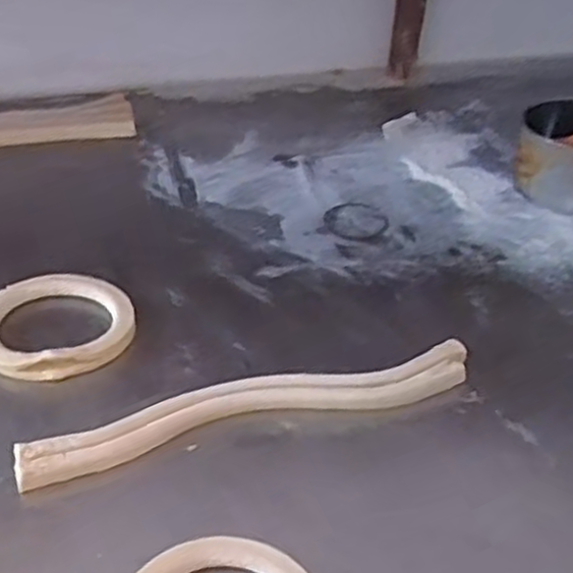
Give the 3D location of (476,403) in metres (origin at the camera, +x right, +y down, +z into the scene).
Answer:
(0.191, 0.119, 0.802)

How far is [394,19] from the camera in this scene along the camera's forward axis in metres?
1.337

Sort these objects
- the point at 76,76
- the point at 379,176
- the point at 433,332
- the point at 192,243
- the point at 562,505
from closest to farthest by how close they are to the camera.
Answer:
the point at 562,505, the point at 433,332, the point at 192,243, the point at 379,176, the point at 76,76

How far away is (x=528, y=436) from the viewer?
75.8cm

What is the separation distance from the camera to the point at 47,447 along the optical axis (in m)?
0.707

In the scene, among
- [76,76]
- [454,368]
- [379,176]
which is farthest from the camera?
[76,76]

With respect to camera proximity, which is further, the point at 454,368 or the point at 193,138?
the point at 193,138

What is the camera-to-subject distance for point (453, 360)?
2.660ft

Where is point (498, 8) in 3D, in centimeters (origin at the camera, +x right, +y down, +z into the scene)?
(30.8, -39.9, 126.4)

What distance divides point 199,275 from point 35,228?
23.9 centimetres

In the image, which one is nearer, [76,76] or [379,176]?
[379,176]

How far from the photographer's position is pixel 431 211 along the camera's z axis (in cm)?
107.3

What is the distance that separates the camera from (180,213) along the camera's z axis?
42.10 inches

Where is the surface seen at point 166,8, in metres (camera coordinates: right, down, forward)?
(-0.203, -0.456, 1.404)

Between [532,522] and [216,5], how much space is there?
3.337 feet

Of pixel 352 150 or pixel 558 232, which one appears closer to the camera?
pixel 558 232

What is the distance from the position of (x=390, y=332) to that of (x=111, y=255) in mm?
348

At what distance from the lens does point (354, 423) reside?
0.754 m

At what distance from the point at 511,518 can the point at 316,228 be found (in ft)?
1.564

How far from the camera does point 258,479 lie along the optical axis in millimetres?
719

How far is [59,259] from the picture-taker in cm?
96.5

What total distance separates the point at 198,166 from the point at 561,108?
47.7cm

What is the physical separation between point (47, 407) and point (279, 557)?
0.997 feet
